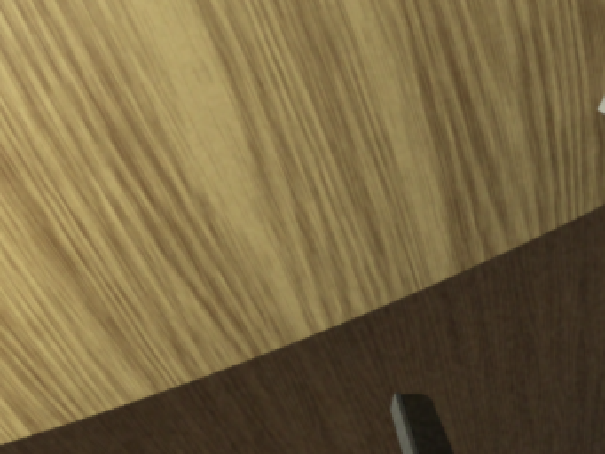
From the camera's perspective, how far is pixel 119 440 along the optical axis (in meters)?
1.513

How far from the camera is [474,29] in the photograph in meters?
0.325

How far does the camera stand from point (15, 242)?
0.332 meters

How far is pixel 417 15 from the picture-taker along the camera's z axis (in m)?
0.315

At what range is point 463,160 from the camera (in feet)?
1.203

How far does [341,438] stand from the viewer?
1668 mm
